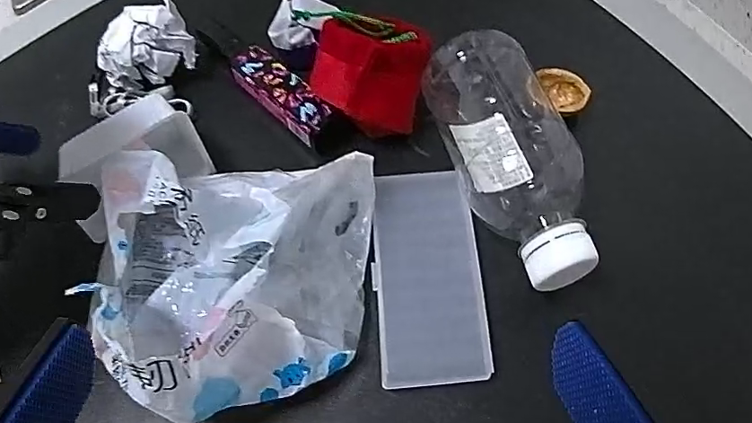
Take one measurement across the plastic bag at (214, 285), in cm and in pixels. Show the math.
True span ≈ 12.8 cm
Edge pixels: (95, 282), (364, 291)
Span in pixels = √((364 - 95)² + (291 - 282)²) = 269 px
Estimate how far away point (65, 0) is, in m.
0.428
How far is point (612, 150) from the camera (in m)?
0.283
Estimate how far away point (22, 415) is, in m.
0.076
